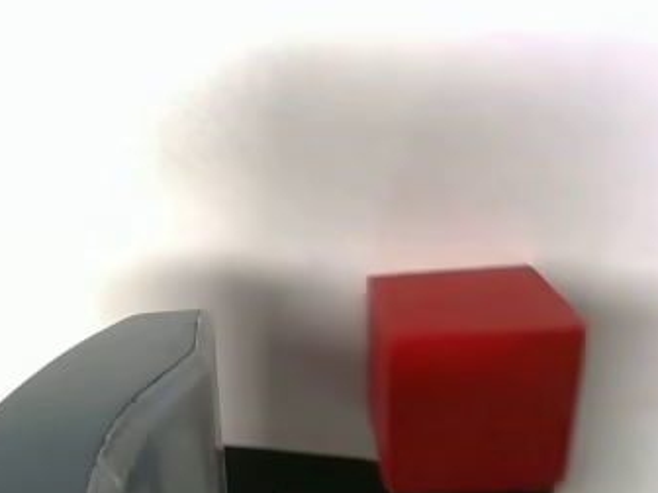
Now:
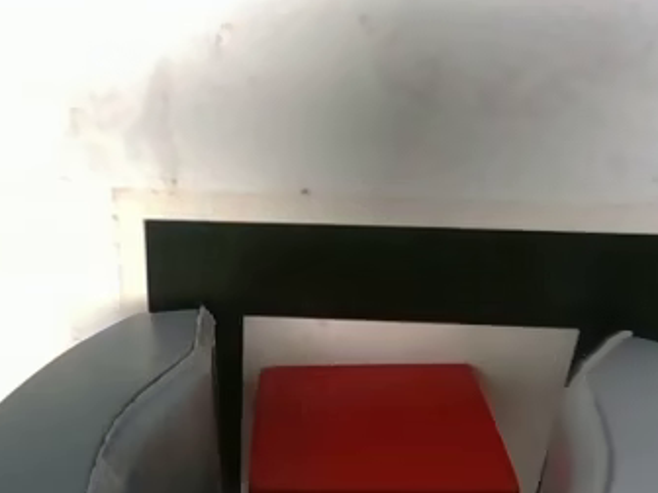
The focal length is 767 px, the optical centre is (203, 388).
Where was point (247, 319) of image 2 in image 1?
out of view
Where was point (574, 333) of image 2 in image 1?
out of view
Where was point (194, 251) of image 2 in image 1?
[249, 463]
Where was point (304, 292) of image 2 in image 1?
[315, 491]
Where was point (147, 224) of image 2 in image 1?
[222, 446]
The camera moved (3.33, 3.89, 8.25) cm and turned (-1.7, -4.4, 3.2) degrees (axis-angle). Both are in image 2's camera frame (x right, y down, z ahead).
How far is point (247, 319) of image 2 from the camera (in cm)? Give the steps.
Same point in image 1: out of view, so can't triangulate
Estimated depth ≈ 14.5 cm
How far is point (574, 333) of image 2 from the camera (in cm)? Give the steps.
Same point in image 1: out of view, so can't triangulate
Estimated depth ≈ 13.9 cm
